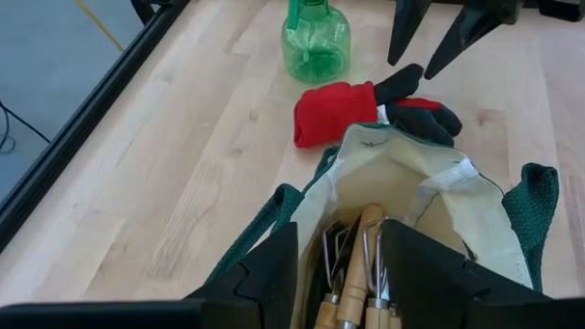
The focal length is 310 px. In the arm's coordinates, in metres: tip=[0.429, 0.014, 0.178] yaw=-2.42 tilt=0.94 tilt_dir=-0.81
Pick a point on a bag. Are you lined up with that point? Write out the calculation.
Bag: pixel (433, 194)
Spot straight below the gripper: (334, 320)
Gap right in the picture: about 0.057 m
Gap up in the picture: about 0.043 m
Picture right, in the arm's axes = (cos(yaw), sin(yaw)) = (cos(-2.42), sin(-2.42)) = (-0.751, -0.661)
Picture up, in the arm's axes = (-sin(yaw), cos(yaw)) = (0.661, -0.751)
Move = gap right * picture right + gap up * picture up = 0.057 * (-0.751, -0.661) + 0.043 * (0.661, -0.751) = (-0.014, -0.070) m
Target = tip + move = (0.429, 0.014) + (-0.014, -0.070) = (0.415, -0.056) m
Distance to move = sqrt((-0.014)^2 + (-0.070)^2) = 0.071 m
Lined up (within 0.02 m)? 0.071 >= 0.02, so no
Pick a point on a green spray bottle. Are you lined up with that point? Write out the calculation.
Green spray bottle: pixel (316, 27)
Spot straight below the gripper: (334, 320)
Gap right in the picture: about -0.007 m
Gap up in the picture: about 0.301 m
Picture right, in the arm's axes = (cos(yaw), sin(yaw)) = (cos(-2.42), sin(-2.42)) = (-0.751, -0.661)
Picture up, in the arm's axes = (-sin(yaw), cos(yaw)) = (0.661, -0.751)
Move = gap right * picture right + gap up * picture up = -0.007 * (-0.751, -0.661) + 0.301 * (0.661, -0.751) = (0.204, -0.221) m
Target = tip + move = (0.429, 0.014) + (0.204, -0.221) = (0.633, -0.207) m
Distance to move = sqrt(0.204^2 + (-0.221)^2) = 0.301 m
Lined up (within 0.02 m)? 0.301 >= 0.02, so no
